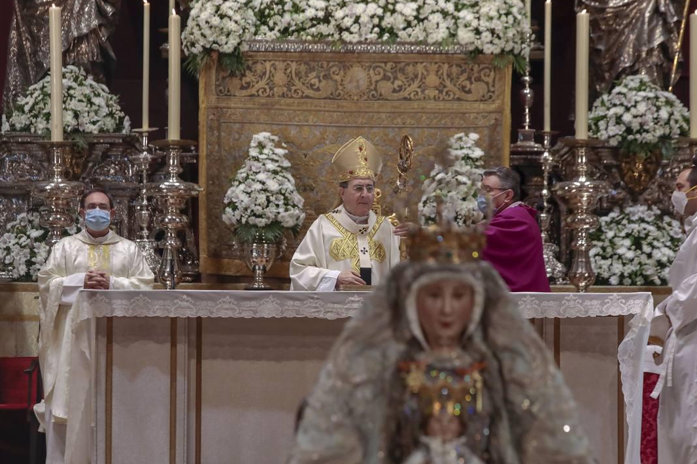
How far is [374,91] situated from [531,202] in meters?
1.39

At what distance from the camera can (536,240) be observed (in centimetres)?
1491

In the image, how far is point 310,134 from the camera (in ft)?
62.5

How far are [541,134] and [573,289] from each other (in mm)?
1987

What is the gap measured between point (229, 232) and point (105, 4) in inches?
83.8

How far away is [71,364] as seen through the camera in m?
15.5

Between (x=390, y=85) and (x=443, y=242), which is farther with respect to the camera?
(x=390, y=85)

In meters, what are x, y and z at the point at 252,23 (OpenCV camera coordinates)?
(-0.68, -1.48, 18.72)

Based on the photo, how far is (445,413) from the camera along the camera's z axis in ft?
25.8

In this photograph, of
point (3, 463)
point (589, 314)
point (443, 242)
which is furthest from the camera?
point (3, 463)

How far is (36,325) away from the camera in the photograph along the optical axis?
18778 mm

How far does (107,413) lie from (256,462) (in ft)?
2.76

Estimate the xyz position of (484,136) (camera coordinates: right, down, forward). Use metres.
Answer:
(0.98, -0.68, 19.06)

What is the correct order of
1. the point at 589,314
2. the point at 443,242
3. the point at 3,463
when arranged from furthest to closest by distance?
1. the point at 3,463
2. the point at 589,314
3. the point at 443,242

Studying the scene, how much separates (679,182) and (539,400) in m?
8.98

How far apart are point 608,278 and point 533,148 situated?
116 cm

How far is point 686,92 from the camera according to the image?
21364 millimetres

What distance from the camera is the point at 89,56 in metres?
19.6

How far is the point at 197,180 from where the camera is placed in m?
19.7

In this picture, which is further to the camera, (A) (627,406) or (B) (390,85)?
(B) (390,85)

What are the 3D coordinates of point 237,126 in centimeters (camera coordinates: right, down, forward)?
(-80, -76, 1903)

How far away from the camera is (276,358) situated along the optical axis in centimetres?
1407

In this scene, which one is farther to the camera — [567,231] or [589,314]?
[567,231]
